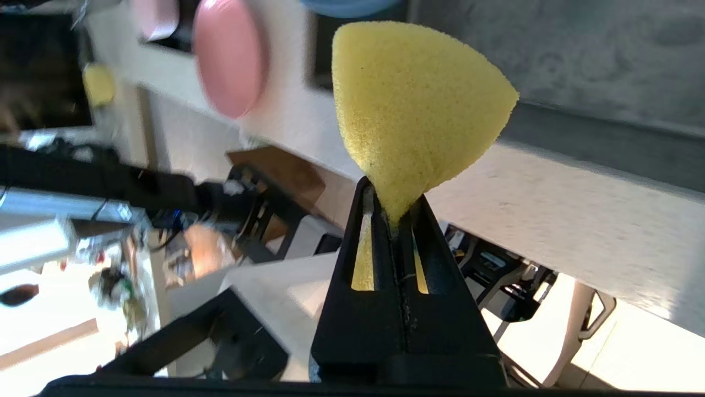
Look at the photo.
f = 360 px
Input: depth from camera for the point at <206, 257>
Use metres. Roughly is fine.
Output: roughly 3.38 metres
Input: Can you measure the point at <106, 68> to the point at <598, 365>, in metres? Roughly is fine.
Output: roughly 1.83 metres
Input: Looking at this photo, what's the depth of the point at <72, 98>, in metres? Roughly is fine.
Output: roughly 1.17 metres
